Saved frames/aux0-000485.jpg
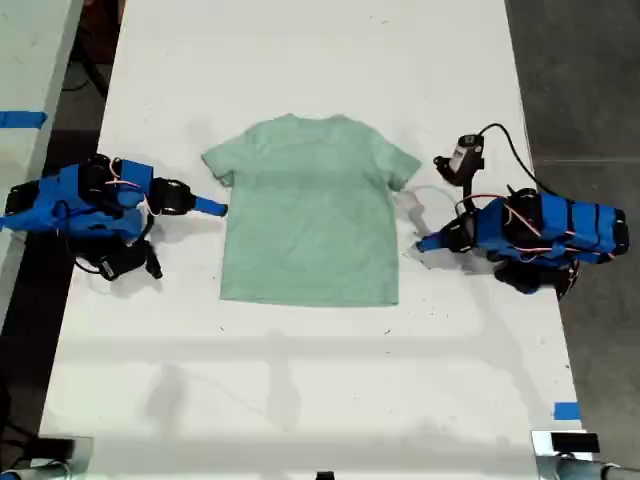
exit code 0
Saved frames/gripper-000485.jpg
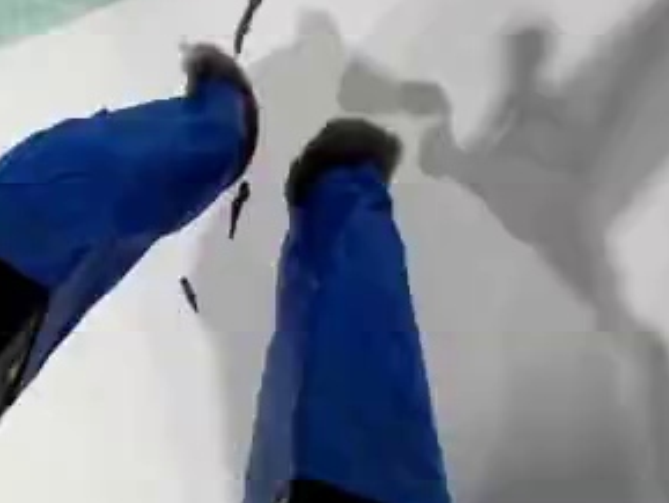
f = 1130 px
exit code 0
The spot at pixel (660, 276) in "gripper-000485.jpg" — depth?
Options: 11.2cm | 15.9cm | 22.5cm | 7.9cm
15.9cm
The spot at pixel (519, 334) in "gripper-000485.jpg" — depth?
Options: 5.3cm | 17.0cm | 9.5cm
17.0cm
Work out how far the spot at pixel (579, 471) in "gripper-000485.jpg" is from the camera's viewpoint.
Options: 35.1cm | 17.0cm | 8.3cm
17.0cm
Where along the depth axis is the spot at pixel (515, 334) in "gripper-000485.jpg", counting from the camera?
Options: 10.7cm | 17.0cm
17.0cm
